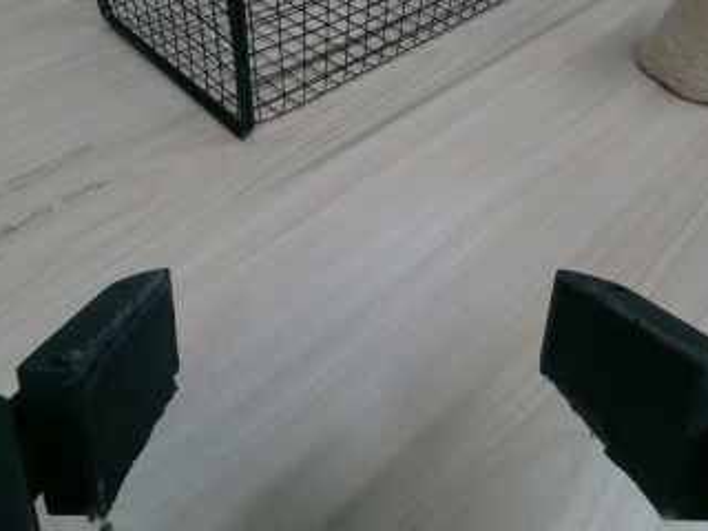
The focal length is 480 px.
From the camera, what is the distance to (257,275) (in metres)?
0.182

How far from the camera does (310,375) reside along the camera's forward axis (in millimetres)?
160

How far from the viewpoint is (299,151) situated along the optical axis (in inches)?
8.77

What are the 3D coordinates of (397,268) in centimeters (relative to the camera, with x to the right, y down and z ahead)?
(1.6, 0.1, 18.7)

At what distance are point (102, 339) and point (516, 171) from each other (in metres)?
0.197

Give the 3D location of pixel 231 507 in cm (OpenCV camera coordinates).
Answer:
(-3.5, 7.0, 13.5)

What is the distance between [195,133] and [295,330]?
0.118m

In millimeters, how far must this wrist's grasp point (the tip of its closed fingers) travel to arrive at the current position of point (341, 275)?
71

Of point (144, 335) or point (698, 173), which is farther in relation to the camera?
point (698, 173)

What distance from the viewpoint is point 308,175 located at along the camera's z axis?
0.214 meters

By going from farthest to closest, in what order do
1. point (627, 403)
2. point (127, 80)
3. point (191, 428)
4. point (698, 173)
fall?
point (127, 80) > point (698, 173) > point (191, 428) > point (627, 403)

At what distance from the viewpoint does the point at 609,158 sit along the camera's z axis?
231mm

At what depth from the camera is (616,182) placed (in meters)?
0.221

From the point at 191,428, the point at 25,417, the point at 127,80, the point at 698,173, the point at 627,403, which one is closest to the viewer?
the point at 25,417

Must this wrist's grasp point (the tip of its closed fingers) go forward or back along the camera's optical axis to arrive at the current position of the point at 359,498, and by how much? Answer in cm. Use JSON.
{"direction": "forward", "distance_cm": 2.5}

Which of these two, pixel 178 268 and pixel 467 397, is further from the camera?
pixel 178 268

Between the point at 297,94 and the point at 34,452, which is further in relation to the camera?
the point at 297,94

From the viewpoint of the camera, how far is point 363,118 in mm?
239

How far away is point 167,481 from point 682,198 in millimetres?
233

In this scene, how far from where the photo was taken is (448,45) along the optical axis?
11.07 inches

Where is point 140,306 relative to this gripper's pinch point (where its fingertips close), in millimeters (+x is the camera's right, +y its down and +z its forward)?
(-37, -1, -35)

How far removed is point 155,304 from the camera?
85 millimetres

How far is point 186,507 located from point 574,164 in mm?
210

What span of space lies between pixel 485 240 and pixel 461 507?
0.333ft

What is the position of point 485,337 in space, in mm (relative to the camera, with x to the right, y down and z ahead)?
(46, 25, 172)

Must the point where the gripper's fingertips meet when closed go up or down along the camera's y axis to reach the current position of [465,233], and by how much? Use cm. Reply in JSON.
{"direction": "up", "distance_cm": 2.1}

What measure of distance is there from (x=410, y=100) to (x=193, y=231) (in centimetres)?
13.1
